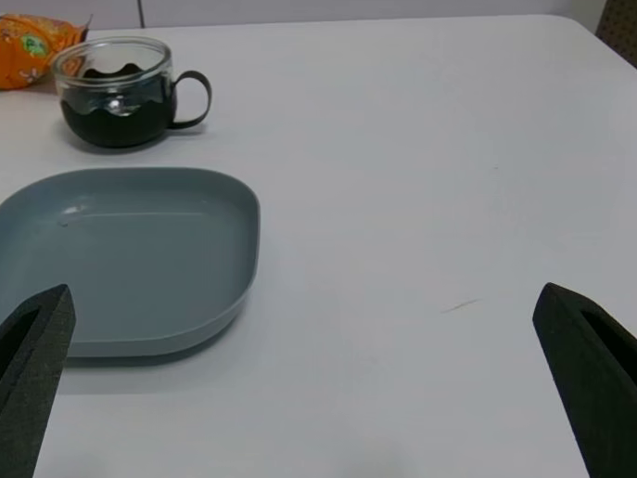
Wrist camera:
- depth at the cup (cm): 36.1
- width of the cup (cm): 8.6
